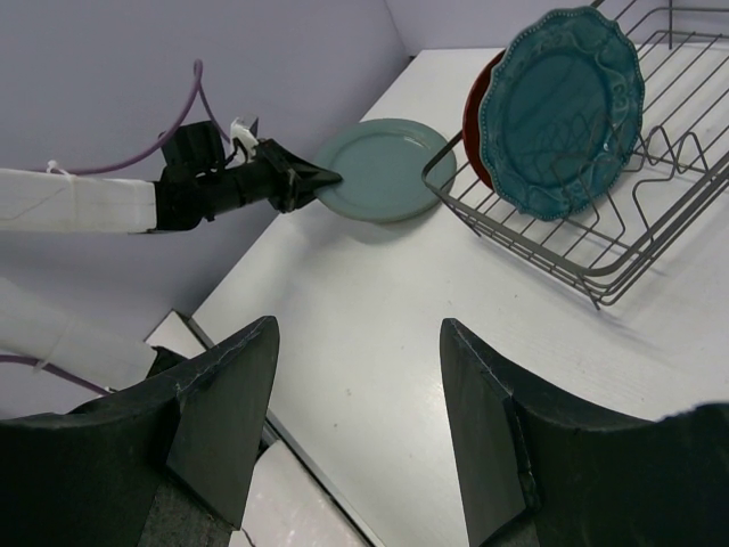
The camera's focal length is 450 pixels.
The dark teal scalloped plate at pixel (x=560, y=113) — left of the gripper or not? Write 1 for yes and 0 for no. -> 0
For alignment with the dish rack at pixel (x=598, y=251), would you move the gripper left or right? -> right
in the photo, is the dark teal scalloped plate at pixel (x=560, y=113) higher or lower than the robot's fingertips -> higher
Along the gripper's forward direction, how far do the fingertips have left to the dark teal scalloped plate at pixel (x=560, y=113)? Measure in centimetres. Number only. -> 34.0
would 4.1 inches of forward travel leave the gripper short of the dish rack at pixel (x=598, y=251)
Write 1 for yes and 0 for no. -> 1
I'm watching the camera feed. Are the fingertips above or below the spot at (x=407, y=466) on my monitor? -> above
